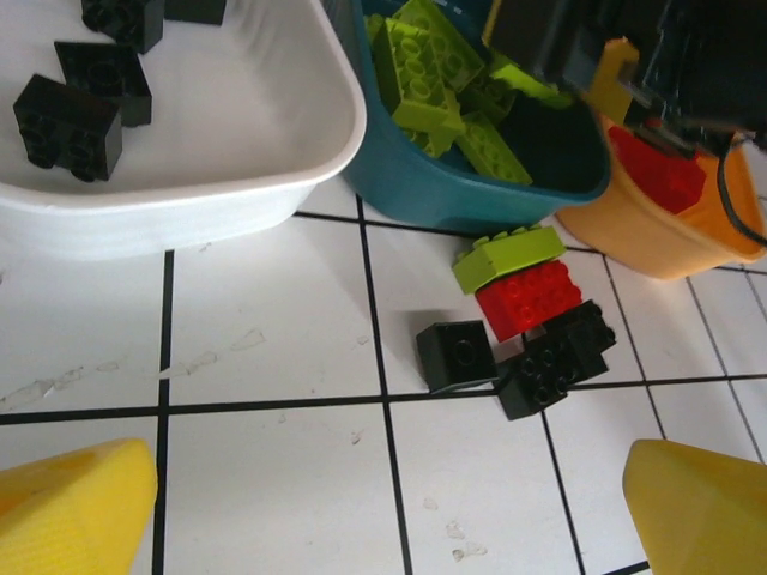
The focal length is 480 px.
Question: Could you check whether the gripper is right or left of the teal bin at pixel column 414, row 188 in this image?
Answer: left

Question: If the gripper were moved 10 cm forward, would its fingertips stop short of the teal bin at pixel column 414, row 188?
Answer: yes

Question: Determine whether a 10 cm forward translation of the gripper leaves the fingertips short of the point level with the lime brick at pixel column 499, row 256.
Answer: yes

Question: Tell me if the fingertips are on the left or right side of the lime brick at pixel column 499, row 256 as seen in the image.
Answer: left

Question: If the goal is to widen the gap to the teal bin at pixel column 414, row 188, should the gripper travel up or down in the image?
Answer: down

